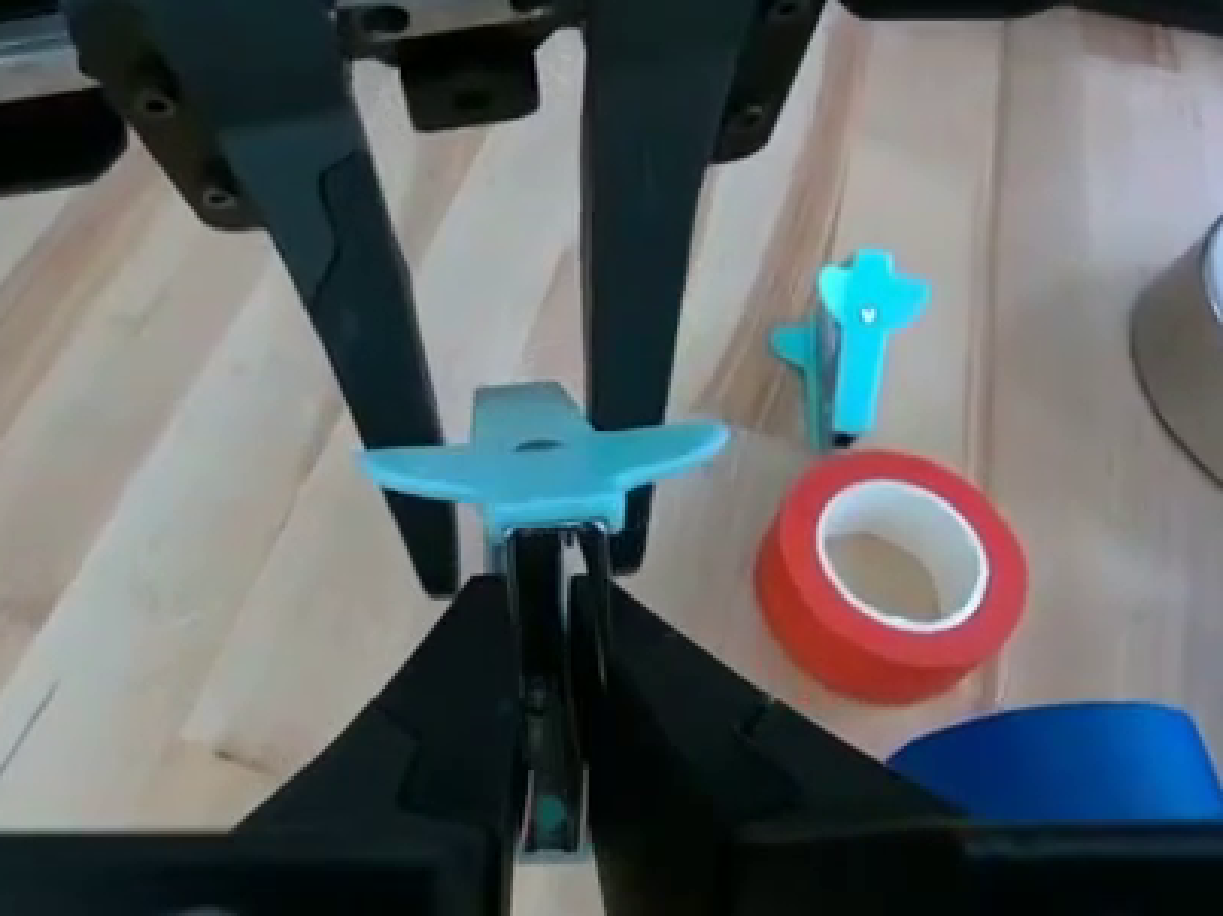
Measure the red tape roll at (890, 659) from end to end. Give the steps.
True span ≈ 5.9 cm
Opposite edges: (777, 522), (1005, 636)
Apparent span = √((1005 - 777)² + (636 - 522)²) = 255 px
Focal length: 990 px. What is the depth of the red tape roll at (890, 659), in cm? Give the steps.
Distance from the camera = focal length × true span / apparent span = 990 × 5.9 / 255 = 22.9 cm
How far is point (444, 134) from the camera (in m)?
0.369
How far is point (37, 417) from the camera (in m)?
0.289
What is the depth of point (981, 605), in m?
0.239
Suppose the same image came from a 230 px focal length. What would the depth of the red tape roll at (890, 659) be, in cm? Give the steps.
Distance from the camera = focal length × true span / apparent span = 230 × 5.9 / 255 = 5.3 cm
